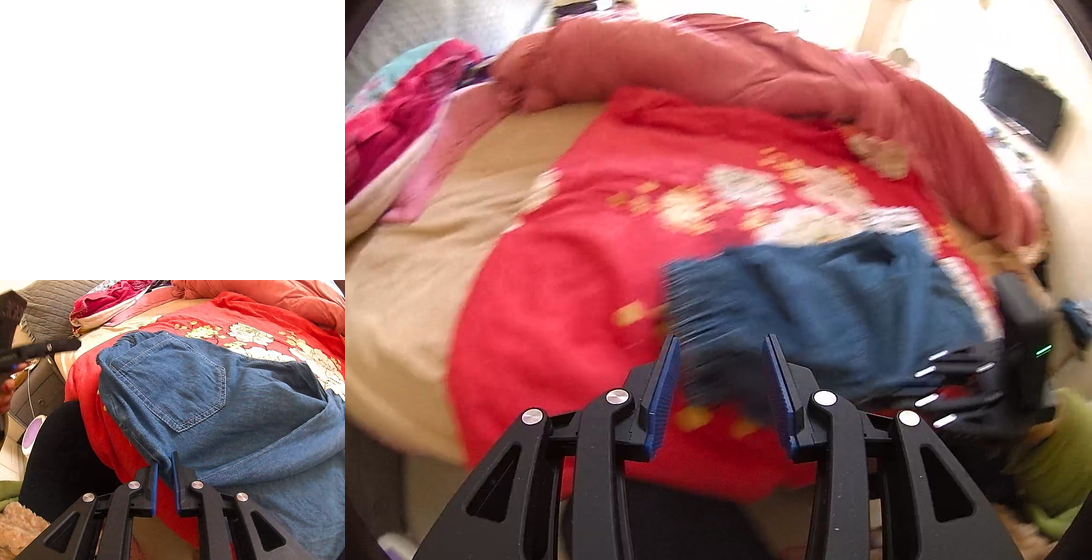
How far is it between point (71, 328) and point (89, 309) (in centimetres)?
32.7

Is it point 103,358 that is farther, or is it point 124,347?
point 124,347

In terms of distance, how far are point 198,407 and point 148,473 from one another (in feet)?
0.25

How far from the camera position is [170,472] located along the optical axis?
0.10 metres

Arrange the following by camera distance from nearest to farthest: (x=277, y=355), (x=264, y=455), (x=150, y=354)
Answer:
1. (x=264, y=455)
2. (x=150, y=354)
3. (x=277, y=355)

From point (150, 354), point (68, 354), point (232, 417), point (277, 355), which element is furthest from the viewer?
point (68, 354)

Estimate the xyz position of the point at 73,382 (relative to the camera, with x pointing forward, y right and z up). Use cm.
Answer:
(22.2, -18.2, 7.0)

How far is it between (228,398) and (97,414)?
0.522ft

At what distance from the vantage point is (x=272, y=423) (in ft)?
0.37

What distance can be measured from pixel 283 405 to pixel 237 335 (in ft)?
0.82

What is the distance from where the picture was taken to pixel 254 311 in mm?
351

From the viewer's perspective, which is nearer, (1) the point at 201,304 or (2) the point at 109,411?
(2) the point at 109,411

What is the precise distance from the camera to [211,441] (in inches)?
4.71

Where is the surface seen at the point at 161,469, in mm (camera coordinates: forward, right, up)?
(106, -8, -37)

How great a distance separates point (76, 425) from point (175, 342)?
0.19m

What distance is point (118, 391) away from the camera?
0.13m

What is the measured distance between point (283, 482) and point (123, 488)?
12.2 centimetres

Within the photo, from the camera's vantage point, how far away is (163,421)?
13.0 cm

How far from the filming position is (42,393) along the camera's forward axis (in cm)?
57.3

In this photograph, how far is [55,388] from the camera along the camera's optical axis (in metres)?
0.62

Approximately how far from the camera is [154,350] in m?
0.16

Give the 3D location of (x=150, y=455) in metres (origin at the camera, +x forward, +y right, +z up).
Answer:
(0.110, -0.017, -0.027)
